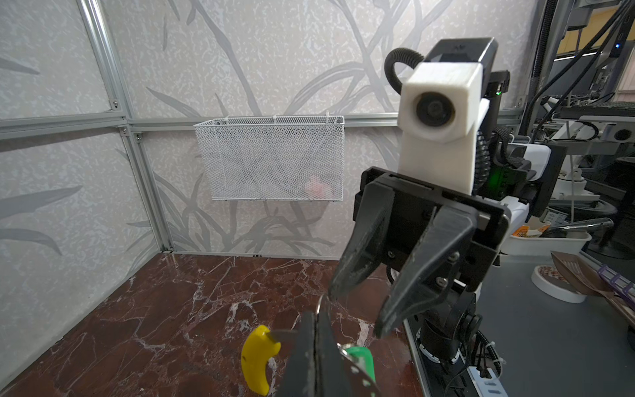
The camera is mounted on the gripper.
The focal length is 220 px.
how about point (206, 90), is it farther than 30 cm from the camera
(1) No (2) Yes
(2)
Based on this photo, what's the distance between point (368, 234) and point (434, 216)?
(1) 4.3 cm (2) 8.9 cm
(1)
Is point (368, 234) set back farther from the camera than point (168, 47)?
(1) Yes (2) No
(2)
